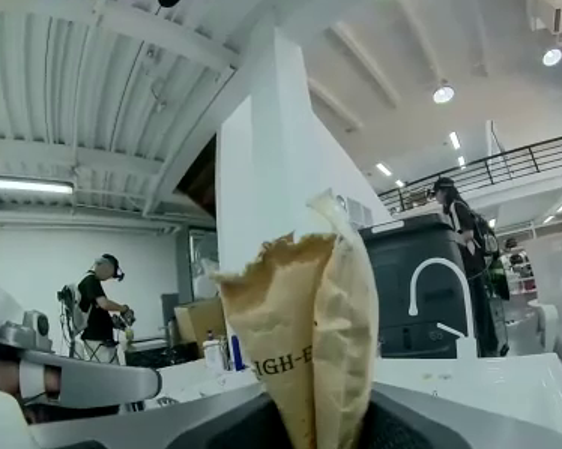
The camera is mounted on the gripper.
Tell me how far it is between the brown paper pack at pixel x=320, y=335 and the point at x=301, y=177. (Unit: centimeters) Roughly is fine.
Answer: Just about 92 centimeters.
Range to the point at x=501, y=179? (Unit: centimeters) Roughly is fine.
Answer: That's 385 centimeters.
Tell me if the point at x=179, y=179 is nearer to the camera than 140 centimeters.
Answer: no
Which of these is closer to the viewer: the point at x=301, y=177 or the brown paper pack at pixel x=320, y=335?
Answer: The brown paper pack at pixel x=320, y=335 is nearer the lens.
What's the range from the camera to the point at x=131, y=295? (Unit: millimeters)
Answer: Approximately 3486 millimeters.
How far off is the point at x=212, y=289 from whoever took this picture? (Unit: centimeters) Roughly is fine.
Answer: Its depth is about 248 centimeters.
